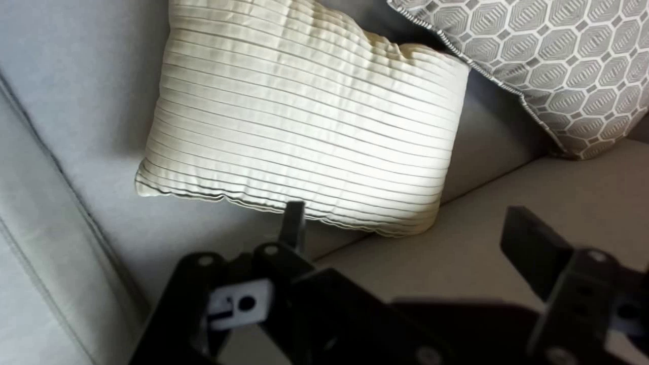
(1) Camera-wise, the white pillow at (x=299, y=121) or the patterned pillow at (x=568, y=61), which is closer?
Solution: white pillow
(2) In this picture, how far from the camera is the spot at pixel (x=196, y=124)? [meters] Leave out the unit.
Solution: 0.394
(3) At what distance from the camera does the spot at pixel (x=316, y=150) appear? [meters] Leave out the unit.
Solution: 0.438
(4) distance from the white pillow at (x=299, y=121) to the patterned pillow at (x=568, y=61)? [meters] Leave out the unit.
Solution: 0.374
(5) Checking: how far is the spot at pixel (x=129, y=168) from my camera right now? [meters] Leave out the unit.
Solution: 0.478
(6) camera to the spot at pixel (x=130, y=286) distance pls
[meters] Leave out the unit.
Solution: 0.510
(7) At what distance from the camera does the spot at pixel (x=93, y=20) appear? [meters] Leave out the unit.
Solution: 0.432
